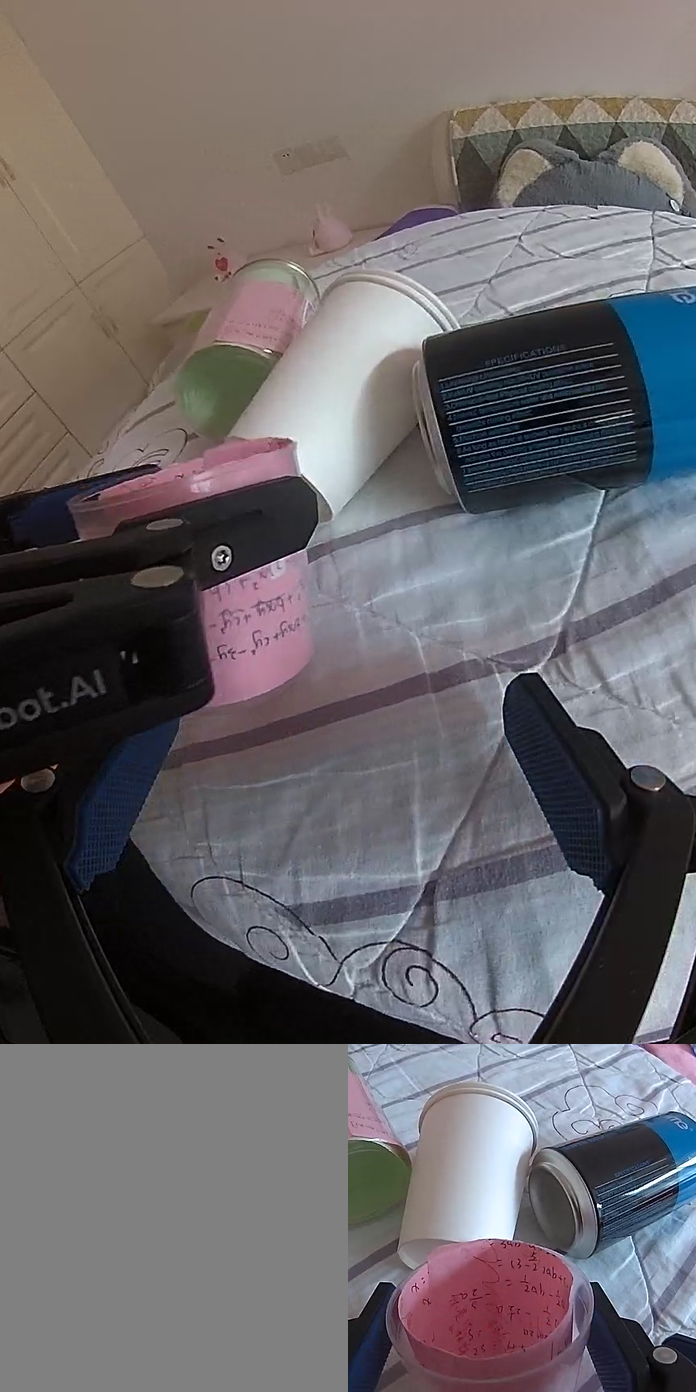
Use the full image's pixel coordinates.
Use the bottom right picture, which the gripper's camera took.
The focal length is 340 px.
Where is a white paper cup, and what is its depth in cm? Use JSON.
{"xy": [467, 1173], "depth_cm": 15.8}
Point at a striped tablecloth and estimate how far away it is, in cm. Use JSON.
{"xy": [687, 1279], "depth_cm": 18.1}
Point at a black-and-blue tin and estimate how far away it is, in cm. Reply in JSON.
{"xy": [626, 1179], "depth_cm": 16.2}
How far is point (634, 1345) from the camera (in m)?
0.078
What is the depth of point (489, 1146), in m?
0.167
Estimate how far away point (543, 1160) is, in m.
0.177
